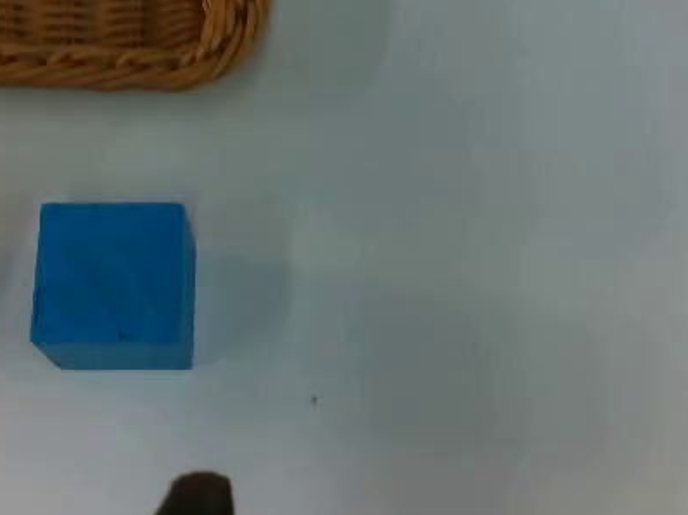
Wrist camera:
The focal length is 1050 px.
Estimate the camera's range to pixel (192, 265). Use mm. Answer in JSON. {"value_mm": 387}
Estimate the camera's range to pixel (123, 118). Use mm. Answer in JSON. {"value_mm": 420}
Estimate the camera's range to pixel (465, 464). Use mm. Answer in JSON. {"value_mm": 380}
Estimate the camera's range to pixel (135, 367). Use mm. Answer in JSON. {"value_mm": 382}
